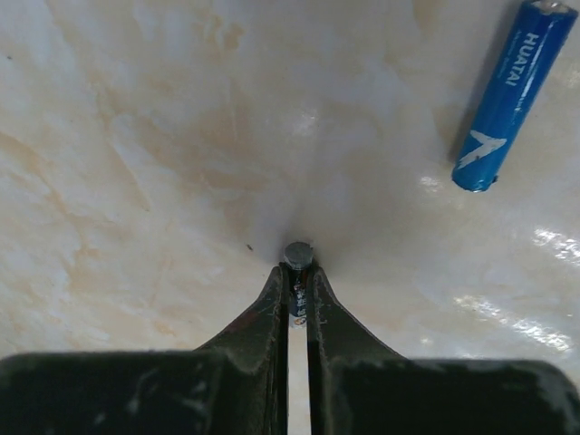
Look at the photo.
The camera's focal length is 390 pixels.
- camera-to-surface at <303, 403> distance (inches): 4.6
- depth gap the surface at <393, 186> vs the surface at <314, 25> (inches): 0.9
- range delta the surface at <213, 299> minus the surface at <391, 155> (inches): 2.9
- dist the surface at <314, 25> to the surface at <15, 121> (inches): 4.3
- the surface at <15, 121> depth value (inches): 5.4
- camera-to-surface at <190, 270> distance (inches): 6.7
